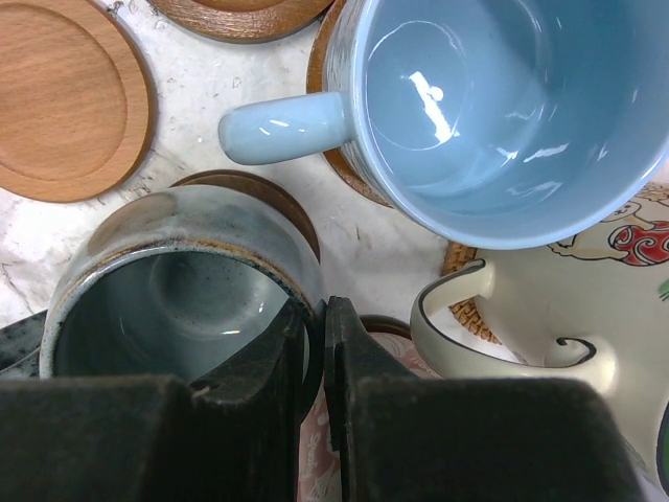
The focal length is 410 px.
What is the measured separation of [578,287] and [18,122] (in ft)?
0.768

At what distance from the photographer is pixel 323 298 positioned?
0.453 feet

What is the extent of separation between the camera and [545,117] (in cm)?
16.9

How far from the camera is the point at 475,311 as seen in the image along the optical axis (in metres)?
0.225

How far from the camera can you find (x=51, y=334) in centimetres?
10.7

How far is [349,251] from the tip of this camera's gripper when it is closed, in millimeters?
69

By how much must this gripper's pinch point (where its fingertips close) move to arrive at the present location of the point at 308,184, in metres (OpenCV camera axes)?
(-0.007, -0.051, 0.051)

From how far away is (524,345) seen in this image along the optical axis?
6.86 inches

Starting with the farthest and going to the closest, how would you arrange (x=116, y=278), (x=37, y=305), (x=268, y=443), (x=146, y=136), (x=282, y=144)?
(x=37, y=305) → (x=146, y=136) → (x=116, y=278) → (x=282, y=144) → (x=268, y=443)

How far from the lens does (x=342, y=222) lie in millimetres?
209

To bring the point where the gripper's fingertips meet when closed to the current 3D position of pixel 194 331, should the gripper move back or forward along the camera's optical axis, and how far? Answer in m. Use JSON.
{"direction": "forward", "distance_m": 0.028}

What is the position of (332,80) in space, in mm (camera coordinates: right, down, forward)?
(-1, -55, 130)

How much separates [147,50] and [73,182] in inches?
2.63

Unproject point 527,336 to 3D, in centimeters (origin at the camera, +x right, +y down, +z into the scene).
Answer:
(7.9, 3.5, 17.0)

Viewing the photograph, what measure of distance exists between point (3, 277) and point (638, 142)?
0.879 ft

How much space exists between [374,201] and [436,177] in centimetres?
3.0

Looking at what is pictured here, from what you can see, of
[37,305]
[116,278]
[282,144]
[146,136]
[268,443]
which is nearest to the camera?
[268,443]

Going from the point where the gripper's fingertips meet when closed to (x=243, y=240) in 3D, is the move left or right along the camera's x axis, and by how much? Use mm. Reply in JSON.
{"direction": "left", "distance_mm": 20}

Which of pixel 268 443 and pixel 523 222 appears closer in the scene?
pixel 268 443

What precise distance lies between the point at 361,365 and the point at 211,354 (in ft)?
0.356

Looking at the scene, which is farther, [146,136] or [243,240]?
[146,136]

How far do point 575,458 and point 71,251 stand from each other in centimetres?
22.5

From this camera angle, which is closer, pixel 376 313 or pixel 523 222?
pixel 523 222

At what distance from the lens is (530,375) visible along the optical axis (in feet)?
0.398

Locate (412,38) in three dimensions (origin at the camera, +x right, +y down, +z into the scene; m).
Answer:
(0.032, -0.091, 0.173)

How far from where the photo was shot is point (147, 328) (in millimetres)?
164

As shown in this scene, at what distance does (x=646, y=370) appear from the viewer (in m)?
0.117
